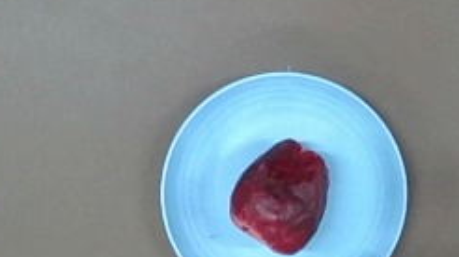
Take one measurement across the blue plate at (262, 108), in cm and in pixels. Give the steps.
Real size ≈ 19.9 cm
Edge pixels: (161, 194), (405, 194)
Apparent size = 405 − 161 = 244 px
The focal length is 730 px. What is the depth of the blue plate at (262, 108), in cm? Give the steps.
Distance = focal length × real size ÷ apparent size = 730 × 19.9 ÷ 244 = 59.5 cm
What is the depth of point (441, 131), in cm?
60.9
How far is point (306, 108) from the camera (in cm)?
59.7
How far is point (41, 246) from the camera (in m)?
0.613
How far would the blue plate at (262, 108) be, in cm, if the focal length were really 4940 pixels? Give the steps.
Distance = focal length × real size ÷ apparent size = 4940 × 19.9 ÷ 244 = 402.9 cm
